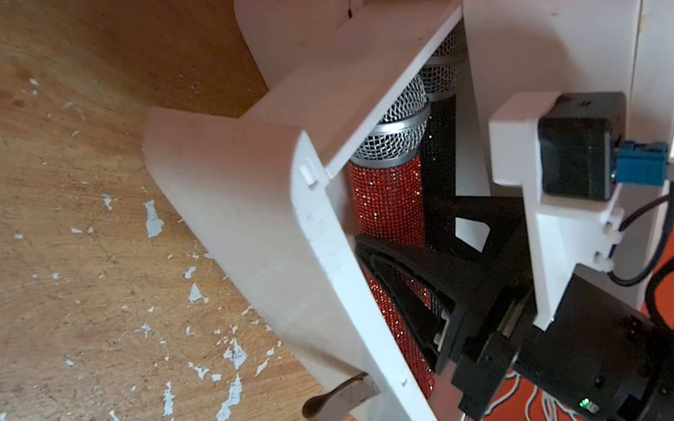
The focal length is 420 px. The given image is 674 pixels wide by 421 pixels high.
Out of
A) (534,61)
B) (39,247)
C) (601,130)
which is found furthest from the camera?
(39,247)

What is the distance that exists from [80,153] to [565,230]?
22.4 centimetres

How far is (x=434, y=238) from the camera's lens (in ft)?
0.86

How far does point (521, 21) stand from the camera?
0.18 m

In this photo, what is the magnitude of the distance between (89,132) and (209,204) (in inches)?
4.07

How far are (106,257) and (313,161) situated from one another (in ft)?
0.53

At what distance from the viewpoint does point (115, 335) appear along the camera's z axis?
0.26 metres

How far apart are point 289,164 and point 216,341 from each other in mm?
213

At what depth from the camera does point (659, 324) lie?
17.1cm

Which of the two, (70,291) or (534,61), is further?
(70,291)

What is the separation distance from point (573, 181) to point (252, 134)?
0.11m

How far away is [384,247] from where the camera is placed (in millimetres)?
224

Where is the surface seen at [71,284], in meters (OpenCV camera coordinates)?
(-0.122, 0.033, 0.239)

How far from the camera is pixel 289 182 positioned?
13.0cm

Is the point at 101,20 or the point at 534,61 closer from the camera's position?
the point at 534,61

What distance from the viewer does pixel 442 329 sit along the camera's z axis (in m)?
0.21

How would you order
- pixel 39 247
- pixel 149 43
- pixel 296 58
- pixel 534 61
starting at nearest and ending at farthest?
1. pixel 534 61
2. pixel 39 247
3. pixel 149 43
4. pixel 296 58

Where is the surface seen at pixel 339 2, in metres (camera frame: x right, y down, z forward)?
(0.003, -0.108, 0.241)

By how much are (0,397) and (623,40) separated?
0.30 m

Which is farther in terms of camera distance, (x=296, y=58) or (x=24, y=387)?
(x=296, y=58)

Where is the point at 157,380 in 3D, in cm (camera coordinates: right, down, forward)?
(-10.1, 9.4, 28.1)

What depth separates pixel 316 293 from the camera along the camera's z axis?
6.61 inches

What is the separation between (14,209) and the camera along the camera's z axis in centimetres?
21.8
